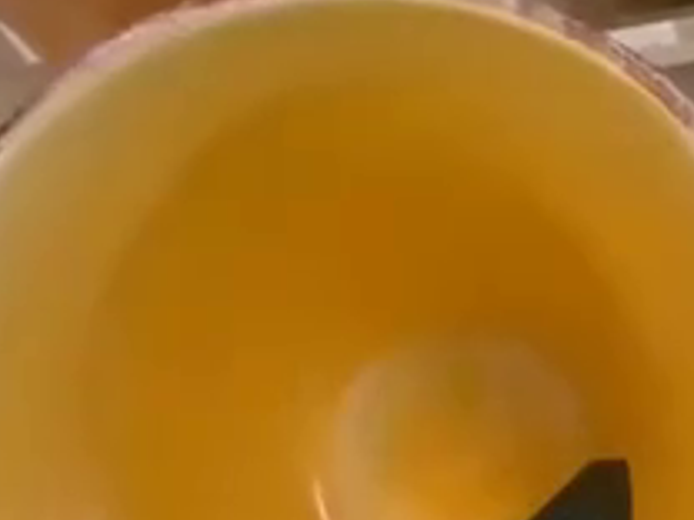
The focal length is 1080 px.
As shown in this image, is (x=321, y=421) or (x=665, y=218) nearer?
(x=665, y=218)

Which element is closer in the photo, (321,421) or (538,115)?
(538,115)

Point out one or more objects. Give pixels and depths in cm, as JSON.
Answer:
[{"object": "yellow mug", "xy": [308, 388], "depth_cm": 15.5}]

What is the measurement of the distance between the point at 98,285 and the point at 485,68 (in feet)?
0.156

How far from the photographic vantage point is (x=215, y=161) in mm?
127

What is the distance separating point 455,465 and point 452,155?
0.049 metres

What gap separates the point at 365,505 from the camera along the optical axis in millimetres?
157

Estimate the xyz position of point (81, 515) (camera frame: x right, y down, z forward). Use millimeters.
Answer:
(-28, 28, 126)

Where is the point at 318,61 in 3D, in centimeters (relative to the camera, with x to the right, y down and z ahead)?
(-0.2, -2.1, 11.8)

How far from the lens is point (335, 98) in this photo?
4.85 inches

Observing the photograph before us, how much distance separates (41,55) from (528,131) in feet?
0.393

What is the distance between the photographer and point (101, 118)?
0.376ft

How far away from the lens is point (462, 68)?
0.117 meters

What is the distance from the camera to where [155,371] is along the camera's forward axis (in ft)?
0.447

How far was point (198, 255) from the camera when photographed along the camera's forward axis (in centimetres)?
13.4

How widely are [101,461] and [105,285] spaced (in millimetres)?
20

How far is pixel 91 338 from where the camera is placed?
12.7cm
